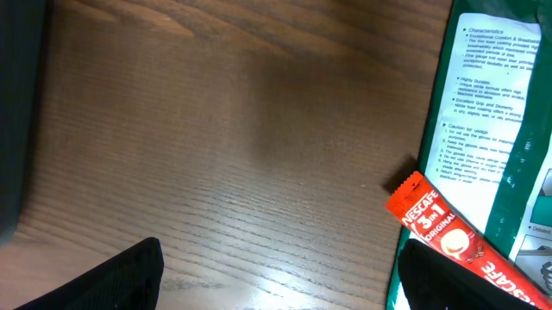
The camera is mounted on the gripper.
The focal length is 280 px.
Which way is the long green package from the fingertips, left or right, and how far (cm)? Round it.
right 14 cm
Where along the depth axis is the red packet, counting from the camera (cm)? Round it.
19 cm
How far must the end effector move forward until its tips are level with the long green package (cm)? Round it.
10 cm
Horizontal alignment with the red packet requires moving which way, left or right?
right
